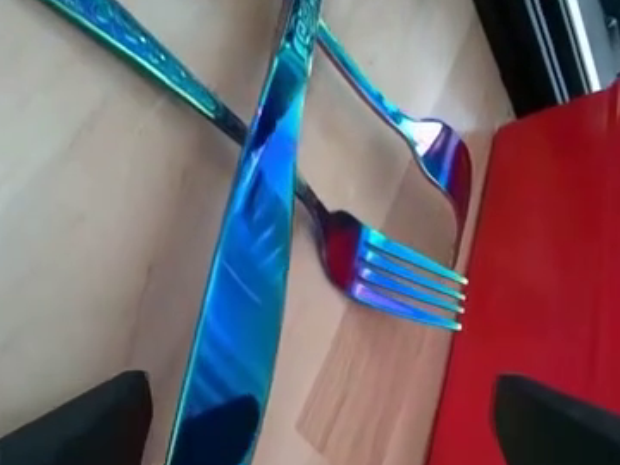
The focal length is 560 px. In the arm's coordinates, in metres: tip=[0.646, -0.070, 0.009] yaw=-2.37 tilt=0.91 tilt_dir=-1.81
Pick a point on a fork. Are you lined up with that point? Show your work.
Fork: pixel (384, 276)
Where the gripper would land, going straight down: (254, 390)
Gap right in the image ≈ 0.045 m
Gap up in the image ≈ 0.029 m
Image right, in the arm's axes = (cos(yaw), sin(yaw)) = (cos(-2.37), sin(-2.37)) = (-0.717, -0.697)
Image up, in the arm's axes = (-sin(yaw), cos(yaw)) = (0.697, -0.717)
Move = gap right · image right + gap up · image up = 0.045 · (-0.717, -0.697) + 0.029 · (0.697, -0.717) = (-0.012, -0.052) m
Target = tip + move = (0.646, -0.070) + (-0.012, -0.052) = (0.634, -0.122) m
Distance to move = √((-0.012)² + (-0.052)²) = 0.053 m
Lined up (within 0.02 m)? 0.053 ≥ 0.02, so no
